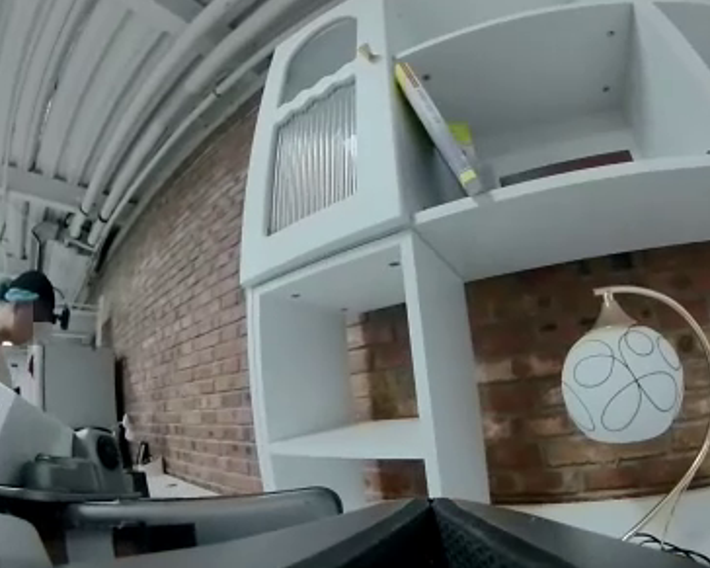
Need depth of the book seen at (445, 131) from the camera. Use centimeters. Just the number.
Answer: 33.6
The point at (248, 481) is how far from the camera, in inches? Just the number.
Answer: 35.8
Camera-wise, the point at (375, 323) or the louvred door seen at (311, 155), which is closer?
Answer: louvred door seen at (311, 155)
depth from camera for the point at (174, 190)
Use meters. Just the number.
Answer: 1.835
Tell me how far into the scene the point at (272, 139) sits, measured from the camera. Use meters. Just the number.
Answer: 0.566
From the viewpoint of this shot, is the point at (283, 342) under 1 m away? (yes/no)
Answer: Yes.
